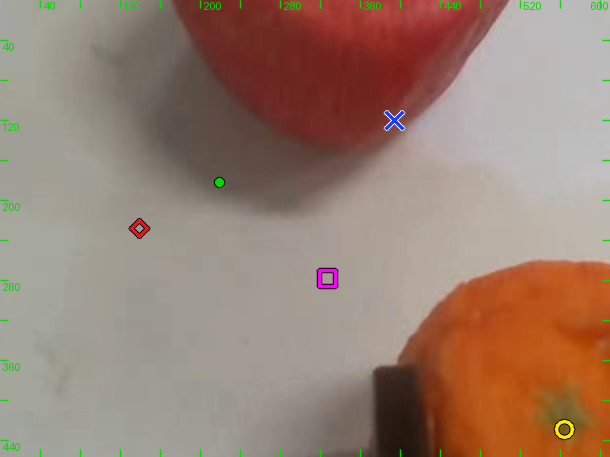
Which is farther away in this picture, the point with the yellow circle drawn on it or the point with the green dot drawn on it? point with the green dot drawn on it
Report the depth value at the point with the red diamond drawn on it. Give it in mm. 256
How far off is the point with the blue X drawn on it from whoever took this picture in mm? 234
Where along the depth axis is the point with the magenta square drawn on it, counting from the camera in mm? 255
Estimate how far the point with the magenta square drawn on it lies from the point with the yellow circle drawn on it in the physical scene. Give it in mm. 99
